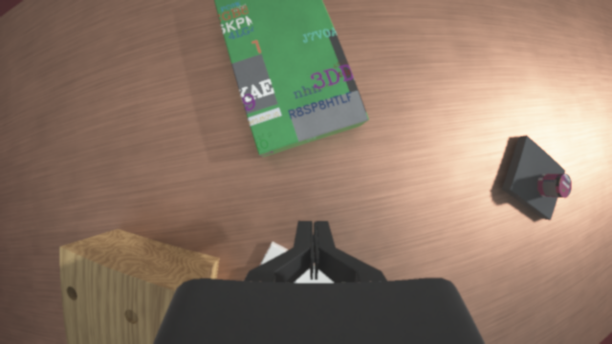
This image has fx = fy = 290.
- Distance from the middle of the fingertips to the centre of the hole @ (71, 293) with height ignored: 15.7 cm
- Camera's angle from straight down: 3 degrees
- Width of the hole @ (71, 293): 1.0 cm
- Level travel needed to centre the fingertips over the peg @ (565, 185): 22.1 cm
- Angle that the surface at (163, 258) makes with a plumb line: 0 degrees
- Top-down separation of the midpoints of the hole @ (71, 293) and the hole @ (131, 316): 4.7 cm
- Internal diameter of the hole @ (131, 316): 0.9 cm
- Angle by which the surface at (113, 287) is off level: 0 degrees
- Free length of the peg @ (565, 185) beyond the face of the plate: 2.8 cm
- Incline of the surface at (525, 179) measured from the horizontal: 0 degrees
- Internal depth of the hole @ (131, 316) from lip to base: 0.3 cm
